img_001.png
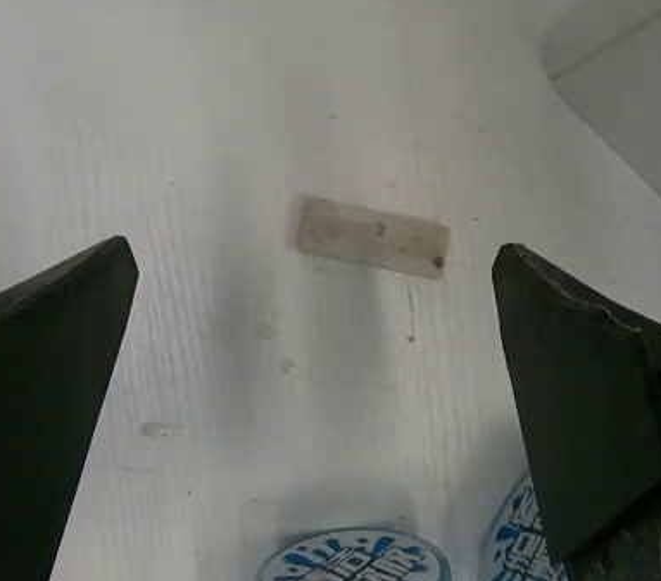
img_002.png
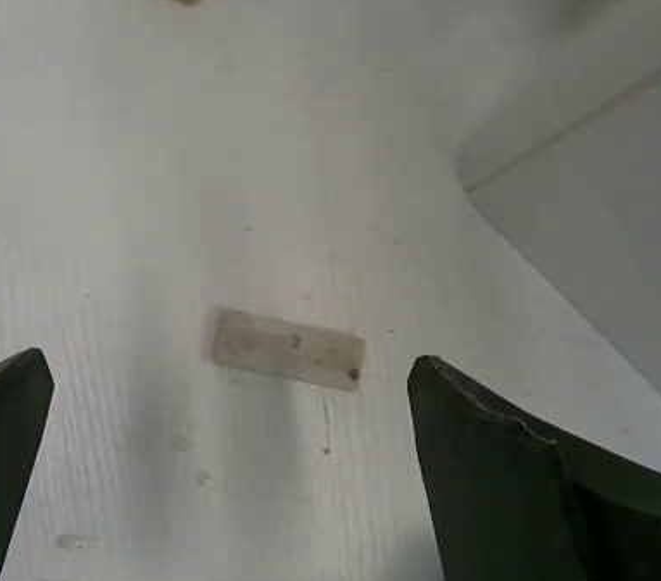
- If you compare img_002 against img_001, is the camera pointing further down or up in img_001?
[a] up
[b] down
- b
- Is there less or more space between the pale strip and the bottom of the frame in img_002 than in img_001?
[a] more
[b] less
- b
